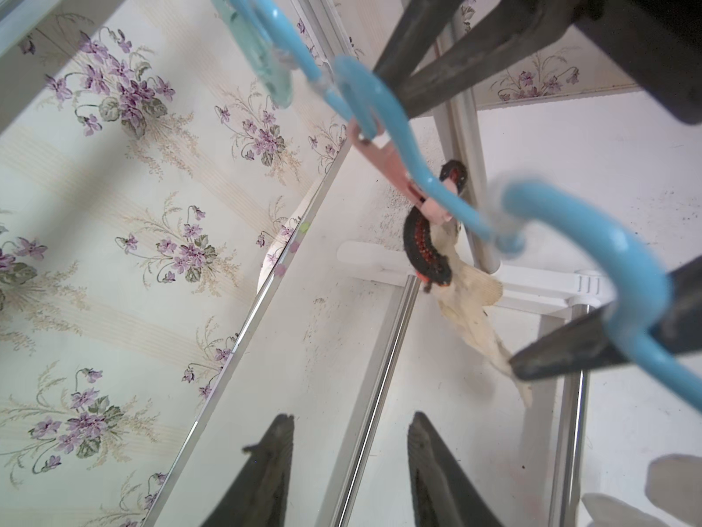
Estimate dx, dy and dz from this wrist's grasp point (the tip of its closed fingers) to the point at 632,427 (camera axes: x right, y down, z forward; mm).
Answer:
(220, 70, 137)

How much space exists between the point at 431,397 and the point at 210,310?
35.5cm

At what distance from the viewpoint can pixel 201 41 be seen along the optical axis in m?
0.401

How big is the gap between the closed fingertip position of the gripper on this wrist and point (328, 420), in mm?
285

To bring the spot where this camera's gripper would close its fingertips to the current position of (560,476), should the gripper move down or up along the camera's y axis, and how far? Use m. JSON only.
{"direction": "down", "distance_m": 0.110}

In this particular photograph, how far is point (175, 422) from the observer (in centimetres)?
44.6

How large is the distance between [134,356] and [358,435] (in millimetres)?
316

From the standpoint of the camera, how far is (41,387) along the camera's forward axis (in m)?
0.333

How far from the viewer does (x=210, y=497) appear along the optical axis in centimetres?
37.8

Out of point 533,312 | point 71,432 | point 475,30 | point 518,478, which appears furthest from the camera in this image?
point 71,432

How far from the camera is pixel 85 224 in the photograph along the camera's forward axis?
0.344 m

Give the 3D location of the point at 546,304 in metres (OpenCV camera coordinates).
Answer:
(0.181, 0.035, 0.275)

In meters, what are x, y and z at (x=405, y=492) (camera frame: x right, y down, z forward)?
(0.051, 0.203, 0.282)

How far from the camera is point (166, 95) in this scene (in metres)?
0.384

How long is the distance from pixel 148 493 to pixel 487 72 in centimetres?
59.4

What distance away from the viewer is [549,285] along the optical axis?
268 millimetres

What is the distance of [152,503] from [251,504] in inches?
20.85

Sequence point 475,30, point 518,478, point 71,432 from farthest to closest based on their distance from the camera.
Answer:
1. point 71,432
2. point 518,478
3. point 475,30

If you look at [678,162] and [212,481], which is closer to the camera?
[678,162]

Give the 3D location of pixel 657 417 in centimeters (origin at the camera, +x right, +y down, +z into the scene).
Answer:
(23.6, 11.1, 22.9)

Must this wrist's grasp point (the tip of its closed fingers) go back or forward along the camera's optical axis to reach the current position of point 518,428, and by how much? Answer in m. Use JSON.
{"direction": "forward", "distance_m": 0.169}

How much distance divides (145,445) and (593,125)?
0.716 m

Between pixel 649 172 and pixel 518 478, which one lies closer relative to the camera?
pixel 518 478

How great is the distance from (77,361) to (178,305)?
122 millimetres

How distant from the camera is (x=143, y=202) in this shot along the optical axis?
38.6 cm

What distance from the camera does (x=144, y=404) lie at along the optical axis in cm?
41.5

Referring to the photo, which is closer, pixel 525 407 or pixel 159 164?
pixel 525 407
